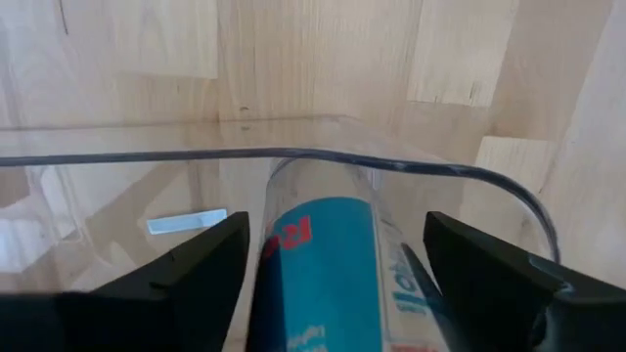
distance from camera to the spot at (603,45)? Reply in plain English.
163 mm from the camera.
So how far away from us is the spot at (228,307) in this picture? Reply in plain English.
75 mm from the camera.
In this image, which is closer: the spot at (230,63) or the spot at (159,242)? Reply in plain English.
It's the spot at (230,63).
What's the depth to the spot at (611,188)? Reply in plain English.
It's about 195 mm away.
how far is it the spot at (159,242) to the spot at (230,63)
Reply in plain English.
Estimated: 111 mm.
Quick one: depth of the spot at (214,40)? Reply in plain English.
Estimated at 151 mm.
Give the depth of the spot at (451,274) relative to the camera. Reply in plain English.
The camera is 89 mm from the spot at (451,274).
